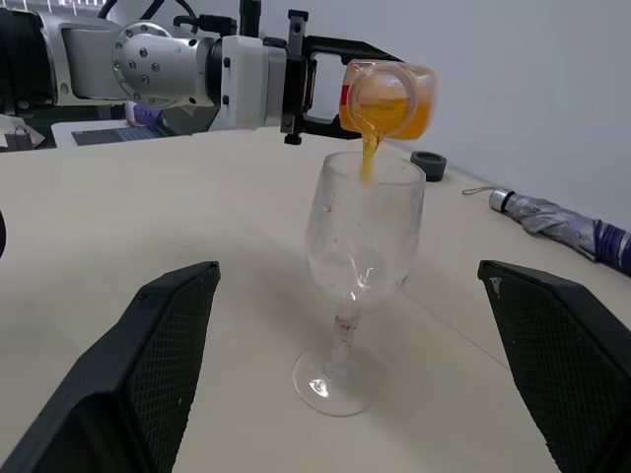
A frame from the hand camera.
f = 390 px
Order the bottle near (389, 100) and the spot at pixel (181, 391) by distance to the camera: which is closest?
the spot at pixel (181, 391)

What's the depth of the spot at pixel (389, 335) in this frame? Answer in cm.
about 34.4 centimeters

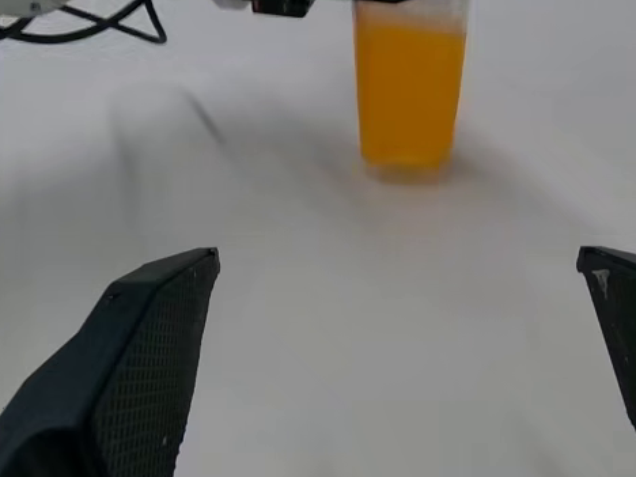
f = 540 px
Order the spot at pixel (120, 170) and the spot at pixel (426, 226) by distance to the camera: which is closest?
the spot at pixel (426, 226)

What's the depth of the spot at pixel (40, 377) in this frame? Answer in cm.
about 6.4 centimeters

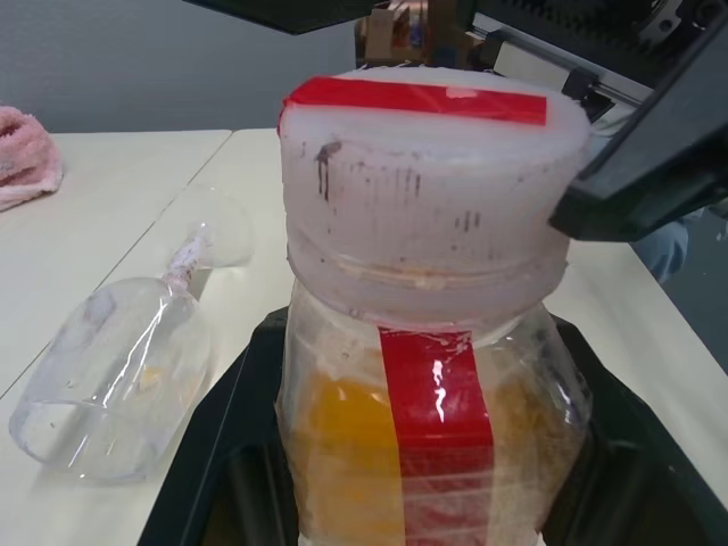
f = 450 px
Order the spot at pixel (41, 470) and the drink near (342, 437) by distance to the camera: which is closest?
the drink near (342, 437)

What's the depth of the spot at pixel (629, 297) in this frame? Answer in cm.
about 30.3 centimeters

